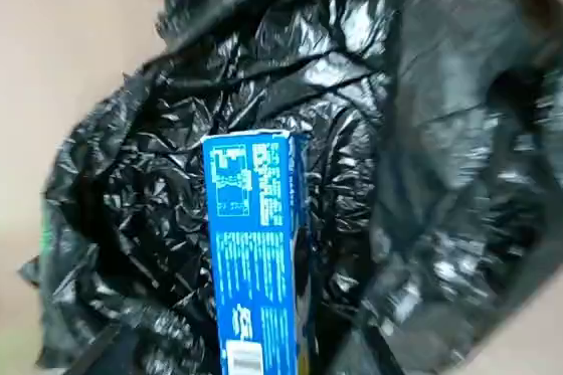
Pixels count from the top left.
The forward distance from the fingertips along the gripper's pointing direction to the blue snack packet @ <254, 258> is 9.1cm.
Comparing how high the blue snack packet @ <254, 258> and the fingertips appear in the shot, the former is higher.
